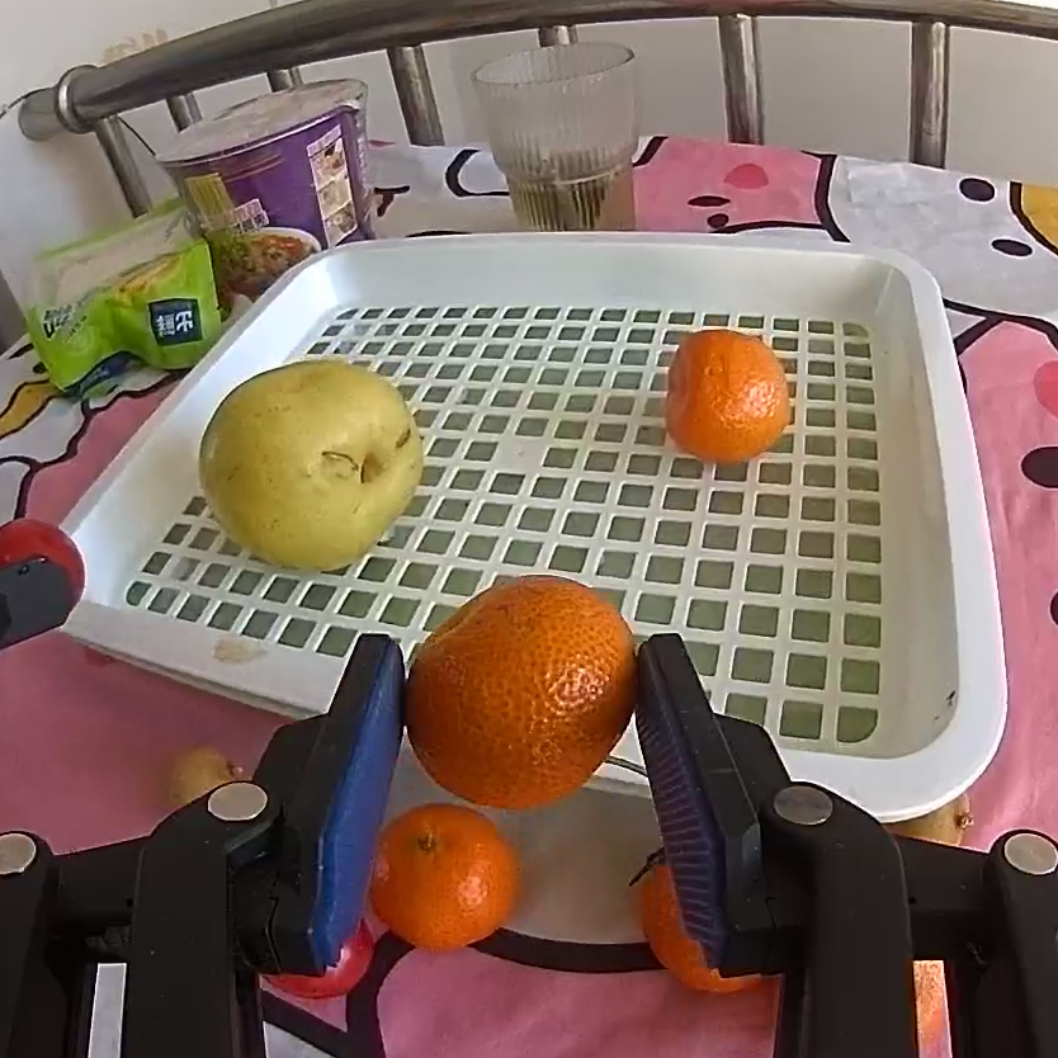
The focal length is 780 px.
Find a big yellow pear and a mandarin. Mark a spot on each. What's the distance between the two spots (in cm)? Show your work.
Big yellow pear: at (315, 452), depth ≈ 22.2 cm
Mandarin: at (519, 693), depth ≈ 10.8 cm
Gap across the image ≈ 6.7 cm
Depth gap = 22.2 - 10.8 = 11.4 cm
Total distance = sqrt(gap across the image^2 + depth gap^2) = sqrt(6.7^2 + 11.4^2) = 13.2 cm
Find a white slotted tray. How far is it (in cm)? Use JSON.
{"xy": [822, 579], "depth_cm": 22.2}
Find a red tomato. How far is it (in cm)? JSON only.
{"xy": [358, 968], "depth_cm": 16.3}
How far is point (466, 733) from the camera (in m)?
0.108
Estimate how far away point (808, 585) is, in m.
0.222
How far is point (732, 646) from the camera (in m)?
0.212
